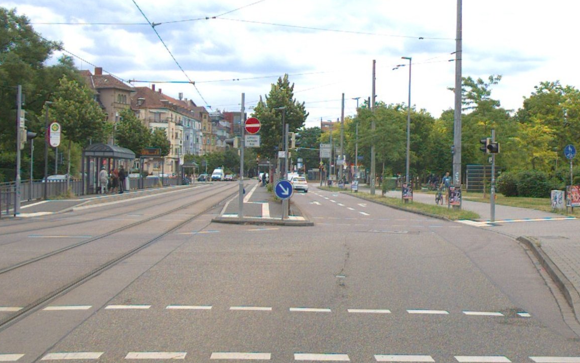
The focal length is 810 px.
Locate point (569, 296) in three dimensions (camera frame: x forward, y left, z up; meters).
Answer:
(11.10, -3.90, -1.54)

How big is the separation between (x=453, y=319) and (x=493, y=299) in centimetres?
200

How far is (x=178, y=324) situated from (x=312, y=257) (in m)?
8.02

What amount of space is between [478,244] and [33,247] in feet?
35.7

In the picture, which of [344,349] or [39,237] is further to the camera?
[39,237]

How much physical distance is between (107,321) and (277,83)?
36.9m

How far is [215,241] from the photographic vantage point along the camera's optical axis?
20154 millimetres

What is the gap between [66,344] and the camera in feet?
24.8

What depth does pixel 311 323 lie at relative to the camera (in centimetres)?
869

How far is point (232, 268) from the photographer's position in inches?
553

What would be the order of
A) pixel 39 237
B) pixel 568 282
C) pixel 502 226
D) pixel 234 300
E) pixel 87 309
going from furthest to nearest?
pixel 502 226, pixel 39 237, pixel 568 282, pixel 234 300, pixel 87 309

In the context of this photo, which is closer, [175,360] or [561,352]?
[175,360]

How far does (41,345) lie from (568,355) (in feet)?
15.8

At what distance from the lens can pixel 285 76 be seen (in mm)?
44937

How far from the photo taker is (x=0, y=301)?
407 inches

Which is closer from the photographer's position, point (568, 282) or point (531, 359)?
point (531, 359)

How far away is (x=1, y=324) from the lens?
867 cm

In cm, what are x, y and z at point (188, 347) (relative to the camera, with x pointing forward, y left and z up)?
(735, 89, -140)

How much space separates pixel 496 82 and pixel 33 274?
48.6m

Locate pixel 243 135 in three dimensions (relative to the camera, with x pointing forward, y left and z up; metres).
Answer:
(31.12, 1.74, 1.68)

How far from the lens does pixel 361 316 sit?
915cm

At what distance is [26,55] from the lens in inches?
2456

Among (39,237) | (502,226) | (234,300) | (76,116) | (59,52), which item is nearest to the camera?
(234,300)
